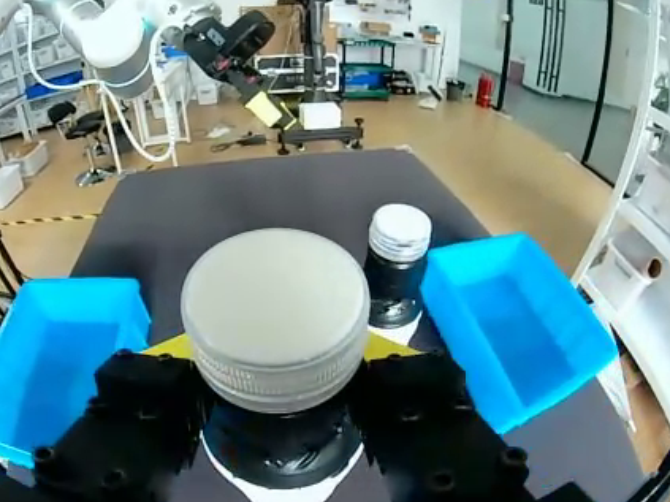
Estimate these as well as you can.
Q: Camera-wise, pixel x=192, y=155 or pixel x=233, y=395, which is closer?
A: Pixel x=233, y=395
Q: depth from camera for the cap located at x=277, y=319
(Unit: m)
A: 0.08m
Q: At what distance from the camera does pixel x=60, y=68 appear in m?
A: 2.61m
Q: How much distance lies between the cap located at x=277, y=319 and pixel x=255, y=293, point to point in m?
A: 0.01m
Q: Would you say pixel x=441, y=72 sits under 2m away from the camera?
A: No
